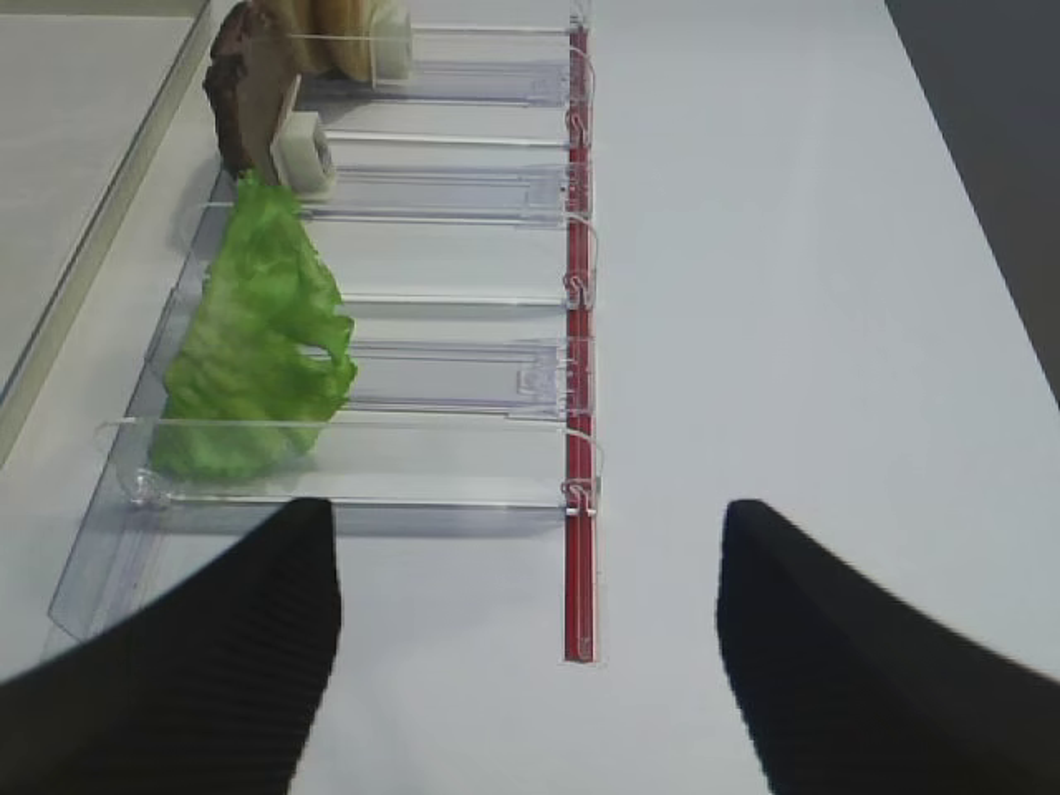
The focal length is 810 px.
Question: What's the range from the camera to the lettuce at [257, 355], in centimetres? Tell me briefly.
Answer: Seen from the camera, the lettuce at [257, 355] lies at a depth of 29.1 cm.

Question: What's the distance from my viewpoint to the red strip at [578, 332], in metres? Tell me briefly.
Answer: The red strip at [578, 332] lies at roughly 0.366 m from the camera.

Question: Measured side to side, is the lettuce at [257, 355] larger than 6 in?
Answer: no

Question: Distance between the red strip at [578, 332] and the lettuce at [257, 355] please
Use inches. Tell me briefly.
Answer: As the crow flies, the red strip at [578, 332] to the lettuce at [257, 355] is 5.6 in.

